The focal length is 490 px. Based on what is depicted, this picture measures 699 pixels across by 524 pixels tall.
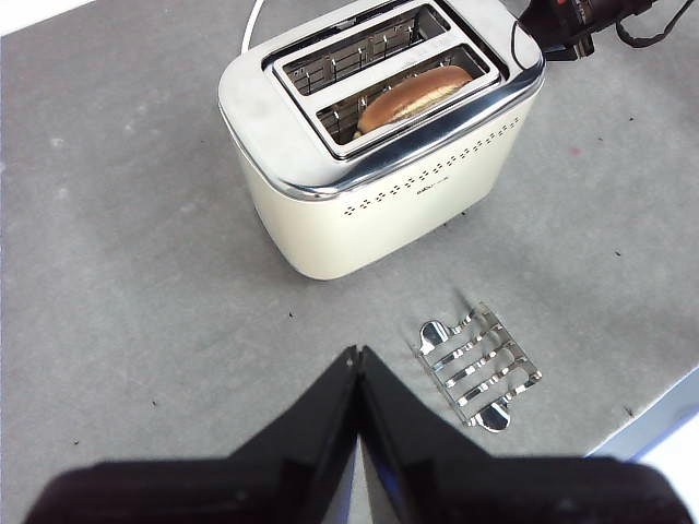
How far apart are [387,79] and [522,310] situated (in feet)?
0.87

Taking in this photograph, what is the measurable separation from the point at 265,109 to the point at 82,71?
15.68 inches

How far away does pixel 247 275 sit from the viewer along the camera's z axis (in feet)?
1.69

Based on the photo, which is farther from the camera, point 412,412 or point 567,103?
point 567,103

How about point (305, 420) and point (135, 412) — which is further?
point (135, 412)

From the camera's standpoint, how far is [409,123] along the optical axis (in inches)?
14.38

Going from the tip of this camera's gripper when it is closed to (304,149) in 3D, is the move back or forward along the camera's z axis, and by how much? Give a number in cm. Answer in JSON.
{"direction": "forward", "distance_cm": 23.2}

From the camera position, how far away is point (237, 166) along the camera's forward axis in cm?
57.0

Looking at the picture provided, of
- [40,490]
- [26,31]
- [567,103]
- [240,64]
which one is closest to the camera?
[240,64]

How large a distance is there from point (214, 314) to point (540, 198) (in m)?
0.37

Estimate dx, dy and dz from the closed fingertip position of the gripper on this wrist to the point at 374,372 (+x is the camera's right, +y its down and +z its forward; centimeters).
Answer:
(0.3, -0.4, -1.0)

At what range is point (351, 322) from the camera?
1.623 feet

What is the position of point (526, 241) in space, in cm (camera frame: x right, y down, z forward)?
(18.2, -2.2, 53.3)

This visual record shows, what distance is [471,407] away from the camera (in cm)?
46.3

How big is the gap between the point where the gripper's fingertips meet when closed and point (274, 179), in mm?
250

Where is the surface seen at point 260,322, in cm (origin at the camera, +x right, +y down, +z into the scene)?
(-9.7, 6.0, 49.4)

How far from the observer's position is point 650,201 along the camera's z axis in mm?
556

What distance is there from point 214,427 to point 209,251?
0.18m

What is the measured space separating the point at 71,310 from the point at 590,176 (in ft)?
1.88

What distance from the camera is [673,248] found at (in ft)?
1.75

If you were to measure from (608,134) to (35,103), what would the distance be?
2.266 feet

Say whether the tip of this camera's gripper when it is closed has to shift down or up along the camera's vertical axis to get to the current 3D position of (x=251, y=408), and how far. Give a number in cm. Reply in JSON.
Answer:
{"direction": "down", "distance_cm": 10.6}

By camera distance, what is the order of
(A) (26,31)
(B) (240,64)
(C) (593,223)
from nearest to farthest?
(B) (240,64) < (C) (593,223) < (A) (26,31)

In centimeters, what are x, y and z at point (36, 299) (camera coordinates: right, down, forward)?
(-32.3, 3.7, 50.1)

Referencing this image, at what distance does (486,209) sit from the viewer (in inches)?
21.63

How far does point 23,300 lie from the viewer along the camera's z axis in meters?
0.50

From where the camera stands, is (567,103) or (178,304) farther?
(567,103)
